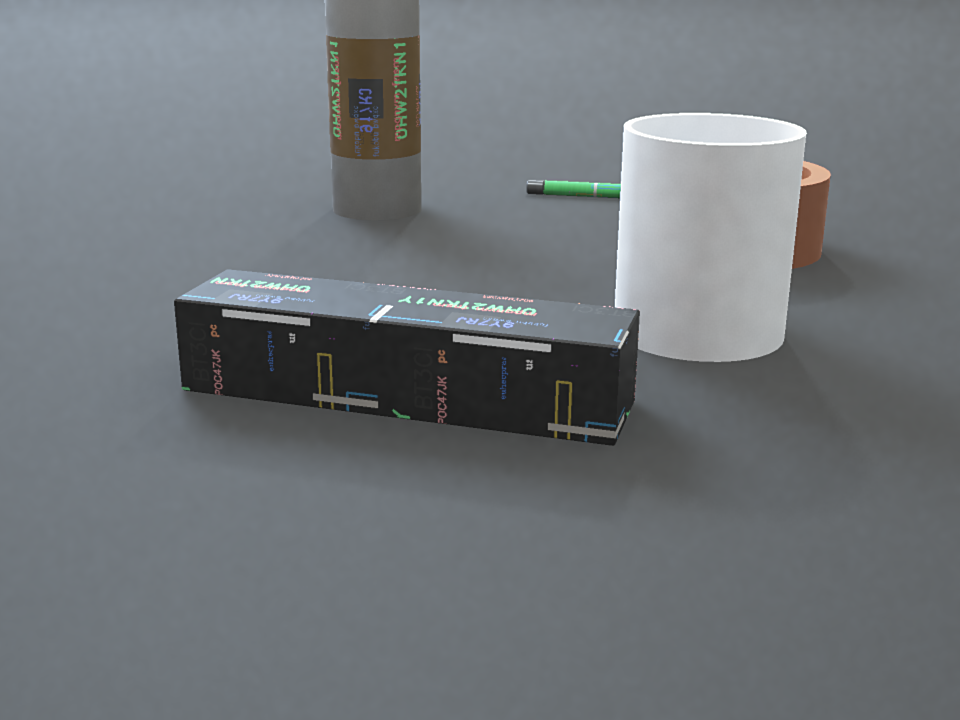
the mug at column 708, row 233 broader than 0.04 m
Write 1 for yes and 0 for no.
1
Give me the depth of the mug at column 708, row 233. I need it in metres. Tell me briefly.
The mug at column 708, row 233 sits about 0.510 m away.
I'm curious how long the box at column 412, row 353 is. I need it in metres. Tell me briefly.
It's about 0.189 m long.
